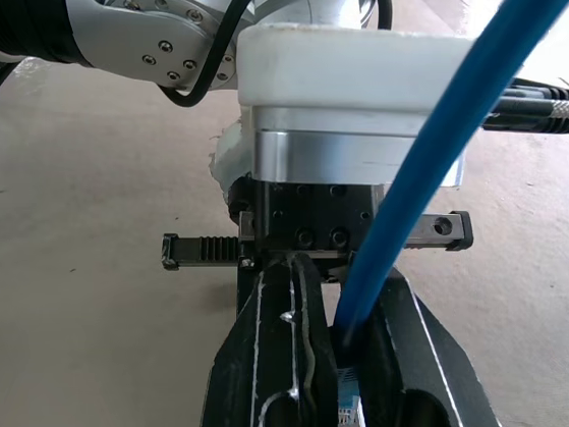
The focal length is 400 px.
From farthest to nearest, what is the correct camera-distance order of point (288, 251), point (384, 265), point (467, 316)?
point (467, 316) > point (288, 251) > point (384, 265)

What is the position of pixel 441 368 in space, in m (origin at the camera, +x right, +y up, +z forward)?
(0.024, -0.023, 0.060)

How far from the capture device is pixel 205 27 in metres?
0.153

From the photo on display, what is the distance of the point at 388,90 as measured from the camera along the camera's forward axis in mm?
74

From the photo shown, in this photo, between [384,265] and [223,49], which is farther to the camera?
[223,49]

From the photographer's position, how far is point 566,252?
0.607 ft

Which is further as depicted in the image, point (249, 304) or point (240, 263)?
point (240, 263)

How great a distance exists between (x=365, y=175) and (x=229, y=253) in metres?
0.071

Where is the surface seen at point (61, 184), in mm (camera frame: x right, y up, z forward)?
(-116, 15, 207)

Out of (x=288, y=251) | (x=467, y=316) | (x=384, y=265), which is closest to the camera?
(x=384, y=265)

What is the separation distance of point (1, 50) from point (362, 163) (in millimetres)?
172

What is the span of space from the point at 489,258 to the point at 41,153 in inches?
9.41

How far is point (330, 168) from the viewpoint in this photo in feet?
0.262

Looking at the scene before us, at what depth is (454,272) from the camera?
174 millimetres

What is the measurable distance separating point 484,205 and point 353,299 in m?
0.168

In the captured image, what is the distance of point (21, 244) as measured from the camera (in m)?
0.182

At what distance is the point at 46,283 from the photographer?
167 millimetres

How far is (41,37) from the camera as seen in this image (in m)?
0.157

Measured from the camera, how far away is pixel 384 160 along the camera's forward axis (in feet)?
0.265

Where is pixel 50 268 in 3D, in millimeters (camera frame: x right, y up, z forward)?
(-102, -24, 173)

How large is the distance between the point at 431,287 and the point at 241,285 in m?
0.084

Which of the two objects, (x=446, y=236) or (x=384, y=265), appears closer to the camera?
(x=384, y=265)

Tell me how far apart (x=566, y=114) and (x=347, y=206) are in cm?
5.9
